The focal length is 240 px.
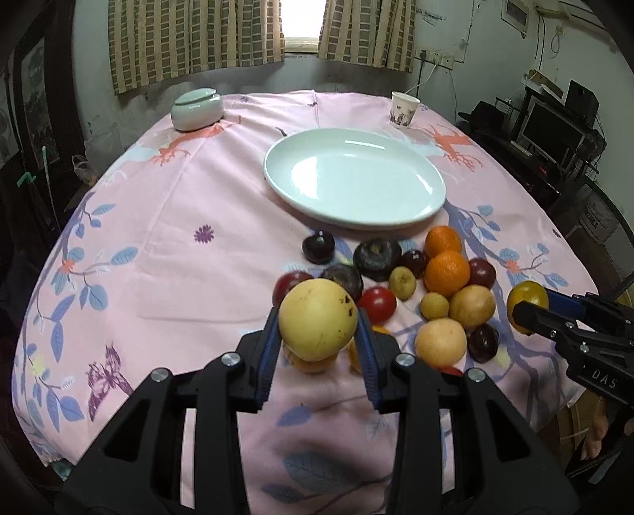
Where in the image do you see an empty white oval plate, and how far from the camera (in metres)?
(357, 178), 0.338 metres

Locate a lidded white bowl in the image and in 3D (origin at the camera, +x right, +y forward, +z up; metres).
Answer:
(197, 107), at (-0.275, 0.441, 0.332)

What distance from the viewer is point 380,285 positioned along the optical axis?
0.724 feet

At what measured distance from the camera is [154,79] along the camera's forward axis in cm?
76.6

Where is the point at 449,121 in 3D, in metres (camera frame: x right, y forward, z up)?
(0.811, 1.171, 0.793)

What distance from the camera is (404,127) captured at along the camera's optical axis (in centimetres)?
51.8

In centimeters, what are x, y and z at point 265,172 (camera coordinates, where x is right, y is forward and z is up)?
(-6.4, 28.7, 9.8)

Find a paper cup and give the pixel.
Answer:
[404, 107]

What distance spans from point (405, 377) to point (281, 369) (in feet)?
0.405

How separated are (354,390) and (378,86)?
52.83 inches

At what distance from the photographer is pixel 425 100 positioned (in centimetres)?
108.2

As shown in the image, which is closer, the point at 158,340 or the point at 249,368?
the point at 249,368

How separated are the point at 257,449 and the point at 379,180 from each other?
0.351 meters

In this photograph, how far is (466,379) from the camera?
2.41 inches

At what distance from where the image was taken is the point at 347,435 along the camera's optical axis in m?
0.129

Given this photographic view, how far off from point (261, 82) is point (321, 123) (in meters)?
0.782

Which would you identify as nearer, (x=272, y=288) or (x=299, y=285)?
(x=299, y=285)

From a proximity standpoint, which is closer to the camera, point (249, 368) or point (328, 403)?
point (249, 368)

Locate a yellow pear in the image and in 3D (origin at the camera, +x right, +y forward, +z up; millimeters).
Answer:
(317, 319), at (0, 96, -28)

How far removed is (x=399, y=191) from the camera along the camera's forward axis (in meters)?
0.325

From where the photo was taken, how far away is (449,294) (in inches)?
7.92
